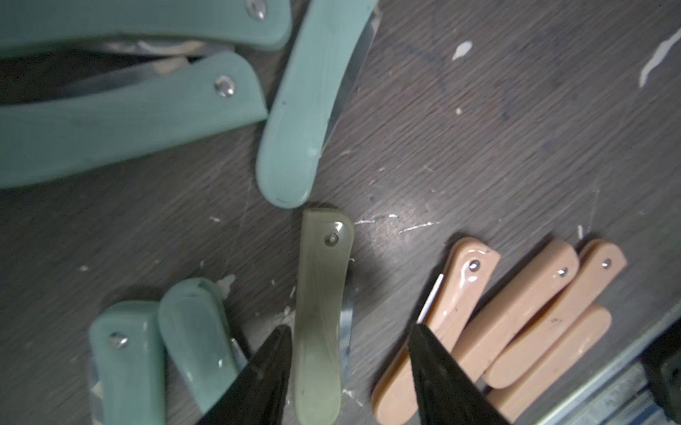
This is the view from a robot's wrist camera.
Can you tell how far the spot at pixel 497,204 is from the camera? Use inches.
about 4.6 in

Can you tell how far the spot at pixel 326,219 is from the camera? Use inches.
about 3.7 in

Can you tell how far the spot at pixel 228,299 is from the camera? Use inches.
about 3.9 in

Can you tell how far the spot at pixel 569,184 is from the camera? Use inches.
about 4.8 in

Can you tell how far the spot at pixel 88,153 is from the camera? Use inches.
about 3.0 in

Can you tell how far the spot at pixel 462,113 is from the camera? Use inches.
about 4.1 in

